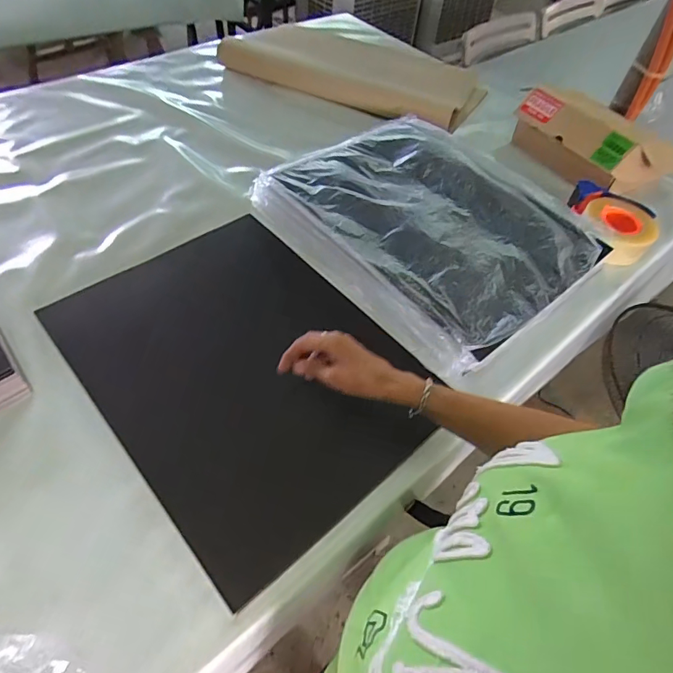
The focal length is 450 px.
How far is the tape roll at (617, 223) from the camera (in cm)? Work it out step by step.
Edges: (601, 196), (635, 262)
Actual size ≈ 13.7 cm
Apparent size = √((635 − 601)² + (262 − 196)²) = 74 px
Depth = focal length × actual size ÷ apparent size = 450 × 13.7 ÷ 74 = 83.3 cm
